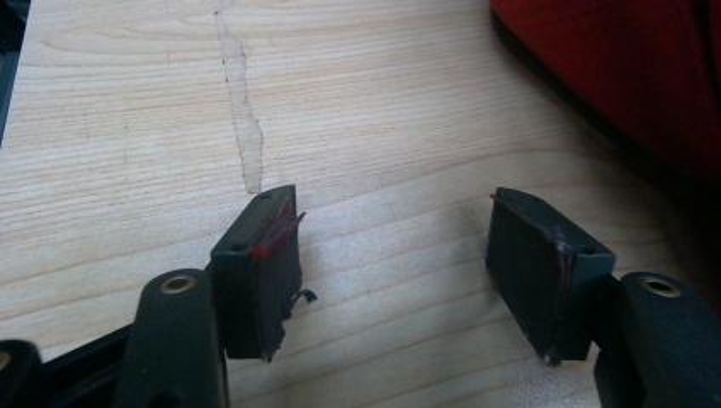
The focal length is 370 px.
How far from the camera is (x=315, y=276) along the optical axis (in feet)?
0.342

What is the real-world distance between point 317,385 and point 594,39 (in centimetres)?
12.7

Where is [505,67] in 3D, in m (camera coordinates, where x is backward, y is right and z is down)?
(-0.143, 0.057, -0.054)

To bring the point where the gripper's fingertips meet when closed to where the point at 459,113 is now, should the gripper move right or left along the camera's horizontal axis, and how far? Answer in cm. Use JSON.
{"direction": "right", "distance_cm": 2.6}

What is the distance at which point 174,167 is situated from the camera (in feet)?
0.395

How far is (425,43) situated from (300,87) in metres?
0.055

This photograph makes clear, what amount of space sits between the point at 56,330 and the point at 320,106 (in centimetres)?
10.2

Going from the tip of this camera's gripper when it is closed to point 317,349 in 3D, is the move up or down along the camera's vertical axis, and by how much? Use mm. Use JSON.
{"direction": "down", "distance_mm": 30}

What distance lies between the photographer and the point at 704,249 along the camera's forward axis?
10.9 cm

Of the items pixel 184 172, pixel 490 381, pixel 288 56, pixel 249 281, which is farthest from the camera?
pixel 288 56

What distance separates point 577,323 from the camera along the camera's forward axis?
69 mm

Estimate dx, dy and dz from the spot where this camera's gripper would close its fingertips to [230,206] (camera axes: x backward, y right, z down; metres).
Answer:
(-0.001, -0.050, -0.007)

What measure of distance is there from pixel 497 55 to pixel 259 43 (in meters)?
0.096

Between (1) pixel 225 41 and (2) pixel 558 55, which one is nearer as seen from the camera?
(2) pixel 558 55

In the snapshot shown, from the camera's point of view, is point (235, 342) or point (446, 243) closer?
point (235, 342)

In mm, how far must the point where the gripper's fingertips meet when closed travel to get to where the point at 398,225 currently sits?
3

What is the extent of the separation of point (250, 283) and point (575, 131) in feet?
0.397

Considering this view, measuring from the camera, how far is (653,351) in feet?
0.169

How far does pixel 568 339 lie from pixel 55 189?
14.8cm

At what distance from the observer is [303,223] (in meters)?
0.112

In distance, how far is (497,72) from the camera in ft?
0.466

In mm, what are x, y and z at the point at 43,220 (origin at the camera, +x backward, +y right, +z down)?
(-111, -96, 5)

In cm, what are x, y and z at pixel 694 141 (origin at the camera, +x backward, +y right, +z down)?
(-9.9, 9.0, -1.7)

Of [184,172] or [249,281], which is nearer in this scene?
[249,281]

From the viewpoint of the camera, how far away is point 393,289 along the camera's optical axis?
0.103 meters

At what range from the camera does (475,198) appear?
0.117m

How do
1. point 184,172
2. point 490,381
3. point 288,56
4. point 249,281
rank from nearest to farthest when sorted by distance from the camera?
1. point 249,281
2. point 490,381
3. point 184,172
4. point 288,56
